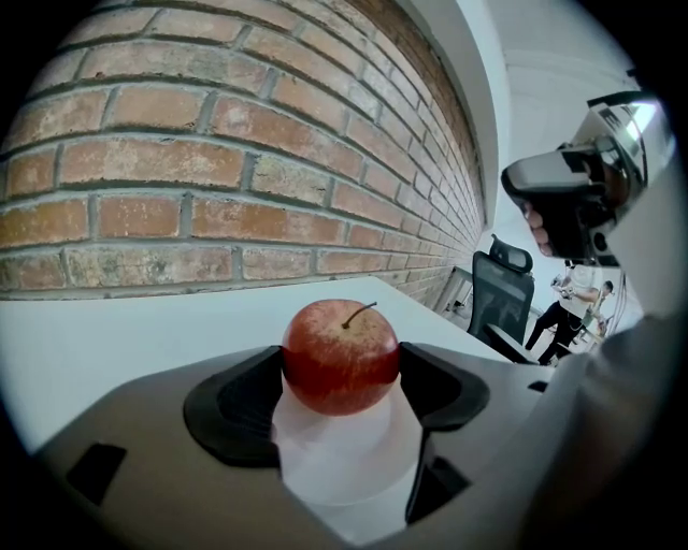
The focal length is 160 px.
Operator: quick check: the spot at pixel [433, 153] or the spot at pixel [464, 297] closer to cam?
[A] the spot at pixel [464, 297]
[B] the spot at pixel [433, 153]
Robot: [B] the spot at pixel [433, 153]
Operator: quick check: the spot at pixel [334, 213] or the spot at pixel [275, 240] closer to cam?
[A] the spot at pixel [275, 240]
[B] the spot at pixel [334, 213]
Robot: [A] the spot at pixel [275, 240]
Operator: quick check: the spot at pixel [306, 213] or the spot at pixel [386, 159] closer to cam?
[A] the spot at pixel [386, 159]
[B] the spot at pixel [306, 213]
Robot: [B] the spot at pixel [306, 213]
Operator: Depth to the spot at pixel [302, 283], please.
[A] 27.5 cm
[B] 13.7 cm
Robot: [A] 27.5 cm
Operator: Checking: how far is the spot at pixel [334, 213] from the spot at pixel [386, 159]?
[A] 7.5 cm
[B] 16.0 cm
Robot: [B] 16.0 cm
